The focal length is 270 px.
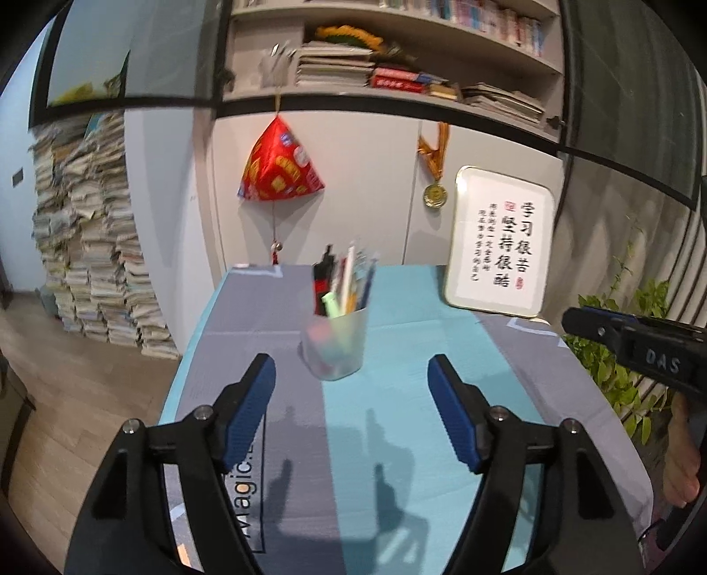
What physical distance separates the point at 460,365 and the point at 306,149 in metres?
0.565

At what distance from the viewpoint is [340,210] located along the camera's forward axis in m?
0.679

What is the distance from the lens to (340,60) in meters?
0.512

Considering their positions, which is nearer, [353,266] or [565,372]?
[353,266]

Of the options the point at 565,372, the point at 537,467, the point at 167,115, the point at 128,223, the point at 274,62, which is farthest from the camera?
the point at 128,223

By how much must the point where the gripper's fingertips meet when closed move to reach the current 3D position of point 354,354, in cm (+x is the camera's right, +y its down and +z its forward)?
(-0.1, 3.7, 16.2)

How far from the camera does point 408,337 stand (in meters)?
0.370

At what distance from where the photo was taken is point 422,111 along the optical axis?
568mm

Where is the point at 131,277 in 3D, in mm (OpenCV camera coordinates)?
(-819, -43, 737)

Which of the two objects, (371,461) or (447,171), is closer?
(371,461)

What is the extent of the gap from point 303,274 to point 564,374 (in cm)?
47.7

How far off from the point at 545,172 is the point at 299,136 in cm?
73.9

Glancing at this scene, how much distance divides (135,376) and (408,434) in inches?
43.00

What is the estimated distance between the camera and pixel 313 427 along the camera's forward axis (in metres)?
0.245

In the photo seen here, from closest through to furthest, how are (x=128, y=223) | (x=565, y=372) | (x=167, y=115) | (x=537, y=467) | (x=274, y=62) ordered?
(x=537, y=467)
(x=565, y=372)
(x=167, y=115)
(x=274, y=62)
(x=128, y=223)

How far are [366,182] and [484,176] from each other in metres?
0.322

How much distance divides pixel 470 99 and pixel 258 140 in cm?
67.5

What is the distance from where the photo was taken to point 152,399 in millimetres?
719

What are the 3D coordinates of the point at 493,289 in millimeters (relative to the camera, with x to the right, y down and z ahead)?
(233, 1, 417)

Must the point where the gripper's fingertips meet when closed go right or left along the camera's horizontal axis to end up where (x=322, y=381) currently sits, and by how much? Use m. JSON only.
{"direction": "left", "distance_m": 0.038}

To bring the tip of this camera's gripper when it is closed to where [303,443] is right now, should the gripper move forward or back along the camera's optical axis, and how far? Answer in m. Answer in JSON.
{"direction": "forward", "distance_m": 0.097}

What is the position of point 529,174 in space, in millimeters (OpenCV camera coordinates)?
(527, -347, 647)

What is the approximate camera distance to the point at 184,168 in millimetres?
508

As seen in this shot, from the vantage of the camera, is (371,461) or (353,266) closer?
(371,461)

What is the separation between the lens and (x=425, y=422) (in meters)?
0.255

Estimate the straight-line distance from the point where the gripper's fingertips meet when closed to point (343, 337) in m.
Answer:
0.138

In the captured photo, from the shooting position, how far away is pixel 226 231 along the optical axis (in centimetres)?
67.4
